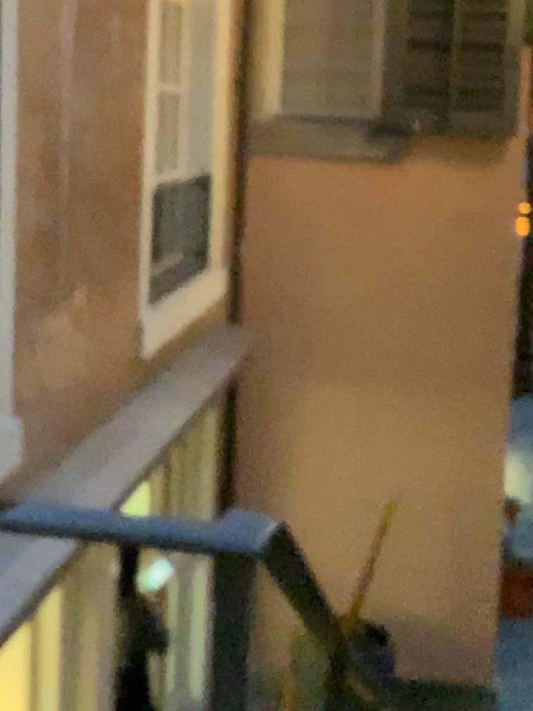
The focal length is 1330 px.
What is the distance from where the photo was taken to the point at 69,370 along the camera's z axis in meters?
4.75

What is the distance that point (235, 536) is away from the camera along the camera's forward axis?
3.92ft

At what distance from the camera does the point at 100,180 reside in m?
4.91

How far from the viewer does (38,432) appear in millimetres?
4498
